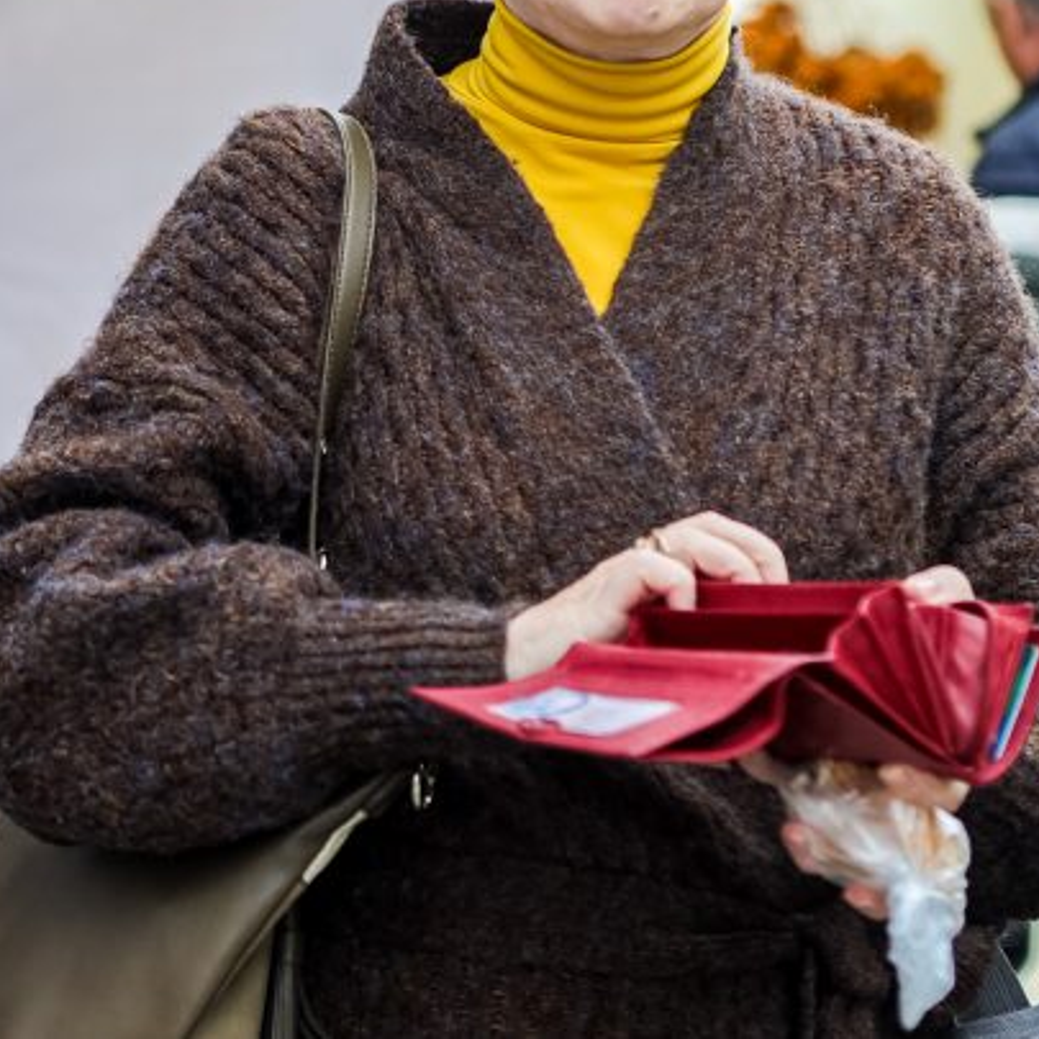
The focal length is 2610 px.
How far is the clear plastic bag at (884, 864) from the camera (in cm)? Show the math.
Edge pixels: (821, 764), (946, 999)
Real size ≈ 14.7 cm
Size in the image = √((946 - 821)² + (999 - 764)²) = 266 px
Depth = focal length · real size / size in the image = 2610 · 14.7 / 266 = 144.2 cm
